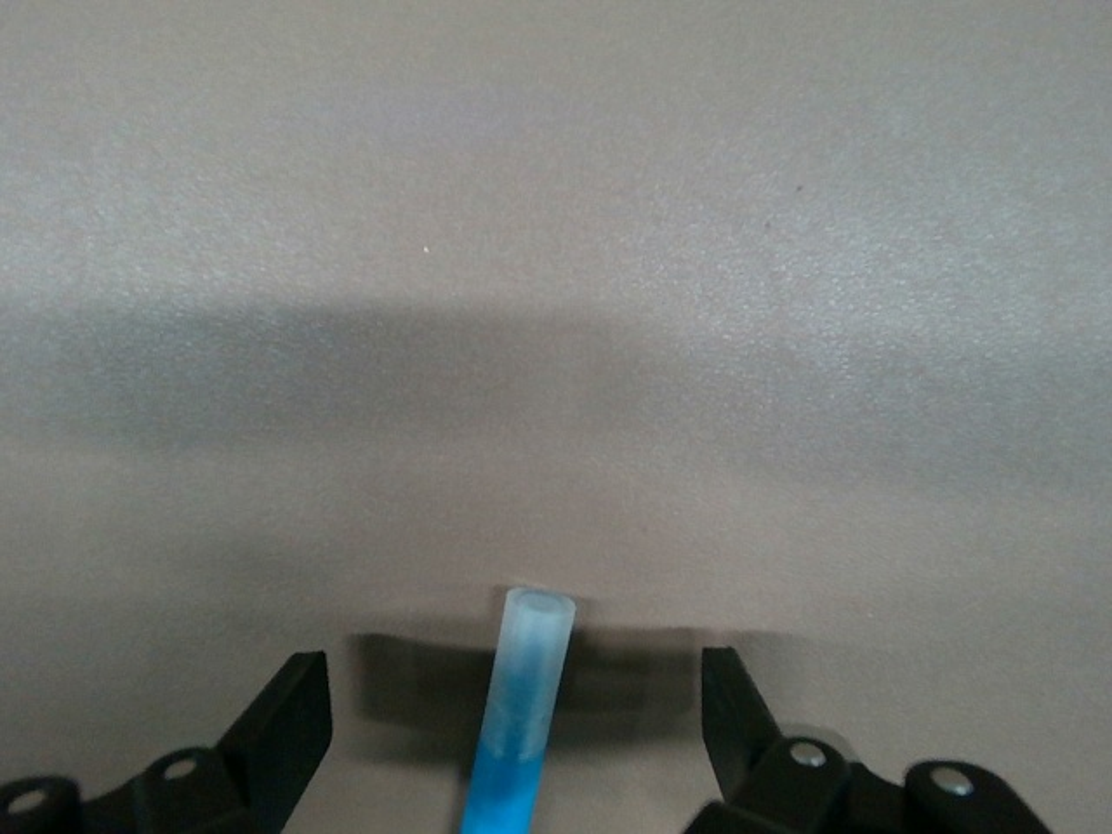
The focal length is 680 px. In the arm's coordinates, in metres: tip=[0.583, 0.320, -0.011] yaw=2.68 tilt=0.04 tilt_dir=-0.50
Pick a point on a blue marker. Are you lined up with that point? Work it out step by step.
Blue marker: at (518, 711)
Going straight down, the gripper lands at: (515, 664)
Error right in the image ≈ 0.002 m
Error up in the image ≈ -0.004 m
Image right, in the arm's axes = (cos(yaw), sin(yaw)) = (cos(2.68), sin(2.68)) = (-0.895, 0.445)
Image up, in the arm's axes = (-sin(yaw), cos(yaw)) = (-0.445, -0.895)
Move = error right × image right + error up × image up = 0.002 × (-0.895, 0.445) + (-0.004) × (-0.445, -0.895) = (0.000, 0.004) m
New position = tip + move = (0.583, 0.320) + (0.000, 0.004) = (0.583, 0.324) m
Length of the move = √(0.000² + 0.004²) = 0.004 m
Lined up (within 0.02 m)? 0.004 < 0.02, so yes
